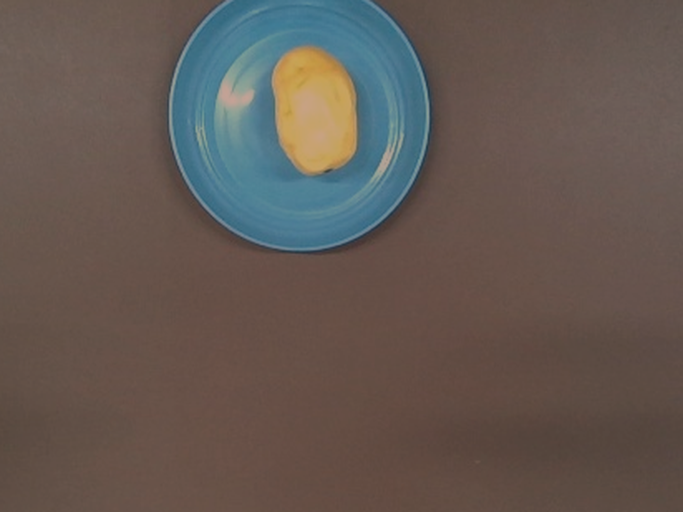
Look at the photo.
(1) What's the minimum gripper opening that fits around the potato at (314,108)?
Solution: 59 mm.
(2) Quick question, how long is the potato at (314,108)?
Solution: 90 mm.
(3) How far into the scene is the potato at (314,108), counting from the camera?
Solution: 460 mm.
